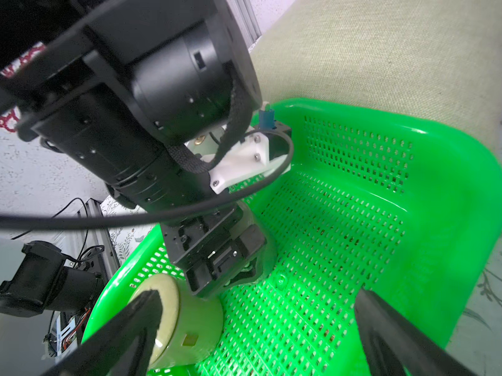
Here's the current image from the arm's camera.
[request] Tell me the along-axis distance from the gripper's tips to the bright green basket at <384, 213>. Tell me briefly.
[reply] 155 mm in the pointing direction.
[request] right shift needed to reach the bright green basket at <384, 213>? (Y/N)
[reply] Y
